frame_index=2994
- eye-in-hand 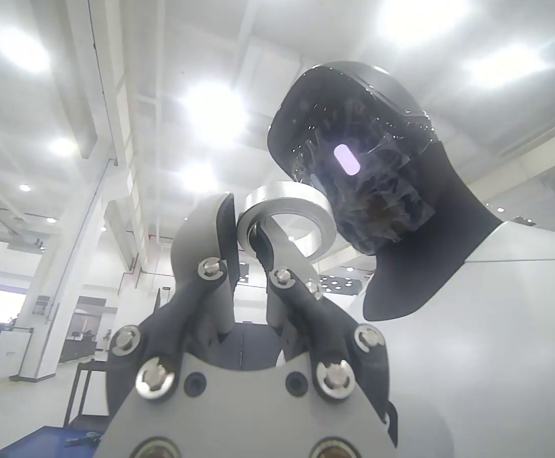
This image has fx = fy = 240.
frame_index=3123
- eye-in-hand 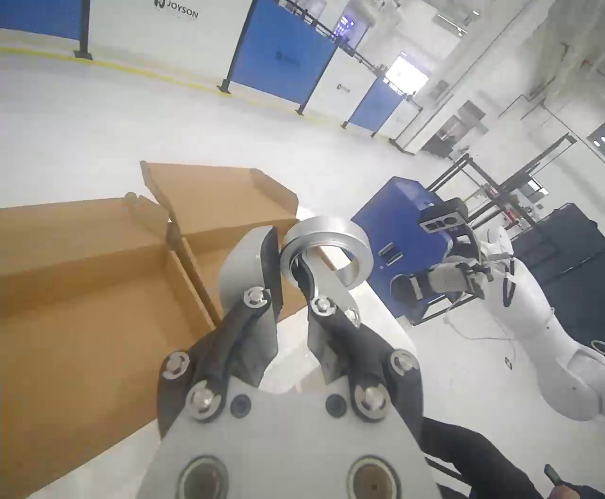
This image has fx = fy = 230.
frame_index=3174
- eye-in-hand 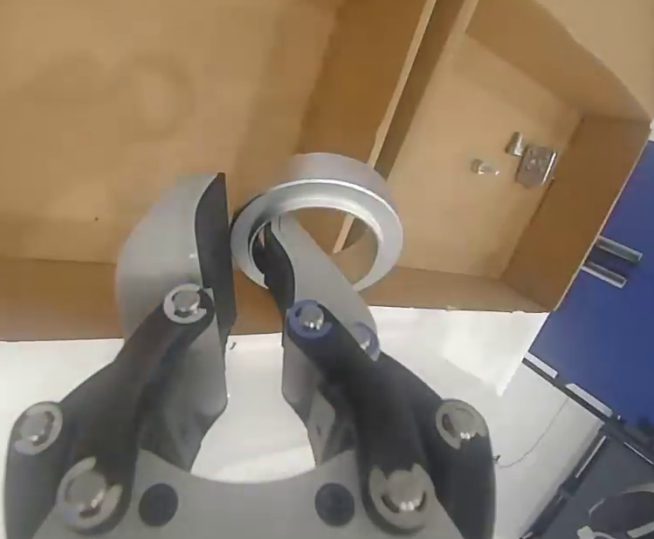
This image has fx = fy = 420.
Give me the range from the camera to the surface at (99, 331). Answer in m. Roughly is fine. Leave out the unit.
0.2
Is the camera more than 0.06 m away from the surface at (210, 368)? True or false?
True.
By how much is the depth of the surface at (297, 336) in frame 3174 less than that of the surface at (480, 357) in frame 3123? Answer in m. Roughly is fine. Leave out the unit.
2.1
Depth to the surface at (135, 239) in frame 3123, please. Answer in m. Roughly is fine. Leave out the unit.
0.4
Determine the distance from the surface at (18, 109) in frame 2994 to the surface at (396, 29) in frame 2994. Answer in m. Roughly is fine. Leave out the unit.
7.1
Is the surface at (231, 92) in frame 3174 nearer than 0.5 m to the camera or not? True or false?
True.
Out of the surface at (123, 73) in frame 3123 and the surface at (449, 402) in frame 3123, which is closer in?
surface at (449, 402) in frame 3123
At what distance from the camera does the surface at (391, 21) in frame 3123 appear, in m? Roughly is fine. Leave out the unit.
4.1
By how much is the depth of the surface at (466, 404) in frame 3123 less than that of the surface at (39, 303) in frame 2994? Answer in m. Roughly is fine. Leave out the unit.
2.7
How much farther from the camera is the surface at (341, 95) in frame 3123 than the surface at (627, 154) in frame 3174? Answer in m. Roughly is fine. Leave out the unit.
3.6
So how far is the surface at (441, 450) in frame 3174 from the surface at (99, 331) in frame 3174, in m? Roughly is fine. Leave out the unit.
0.2
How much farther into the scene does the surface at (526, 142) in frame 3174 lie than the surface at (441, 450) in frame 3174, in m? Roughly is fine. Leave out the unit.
0.4
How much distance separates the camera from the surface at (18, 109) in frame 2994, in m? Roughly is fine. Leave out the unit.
3.9
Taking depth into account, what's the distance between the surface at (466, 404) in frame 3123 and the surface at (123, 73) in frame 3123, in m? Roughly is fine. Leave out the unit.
4.3
